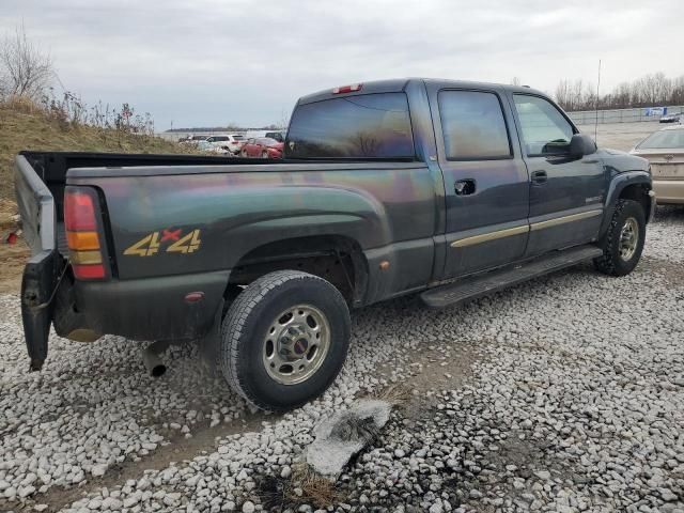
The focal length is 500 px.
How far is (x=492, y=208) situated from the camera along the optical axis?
3711 mm

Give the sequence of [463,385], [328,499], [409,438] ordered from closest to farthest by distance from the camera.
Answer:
[328,499], [409,438], [463,385]

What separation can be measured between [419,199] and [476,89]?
3.93 ft

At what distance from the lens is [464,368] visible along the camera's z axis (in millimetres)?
3350

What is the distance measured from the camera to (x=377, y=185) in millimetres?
3053

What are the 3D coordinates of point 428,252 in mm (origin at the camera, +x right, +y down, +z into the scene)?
(576, -25, 3363)

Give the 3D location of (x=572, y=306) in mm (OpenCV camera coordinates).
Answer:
(2047, 442, 4465)

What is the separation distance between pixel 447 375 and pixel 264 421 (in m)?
1.22

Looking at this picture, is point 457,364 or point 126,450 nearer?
point 126,450

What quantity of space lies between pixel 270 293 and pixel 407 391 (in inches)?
42.5

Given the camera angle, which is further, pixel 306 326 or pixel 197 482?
pixel 306 326

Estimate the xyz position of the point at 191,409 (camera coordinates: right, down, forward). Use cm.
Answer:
(-86, 88, 288)

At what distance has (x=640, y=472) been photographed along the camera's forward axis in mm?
2287

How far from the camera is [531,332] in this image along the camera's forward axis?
3896 millimetres

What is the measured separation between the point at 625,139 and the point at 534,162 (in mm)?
30026

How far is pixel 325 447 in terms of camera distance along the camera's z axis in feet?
8.11

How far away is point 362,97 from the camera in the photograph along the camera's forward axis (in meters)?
3.68

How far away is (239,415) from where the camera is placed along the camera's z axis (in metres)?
2.83

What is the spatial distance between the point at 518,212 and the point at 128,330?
2.94 m

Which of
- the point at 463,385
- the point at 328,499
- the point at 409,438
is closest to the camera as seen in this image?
the point at 328,499

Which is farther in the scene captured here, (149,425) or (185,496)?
(149,425)

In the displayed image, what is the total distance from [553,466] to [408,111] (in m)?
2.28

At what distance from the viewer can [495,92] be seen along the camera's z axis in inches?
157
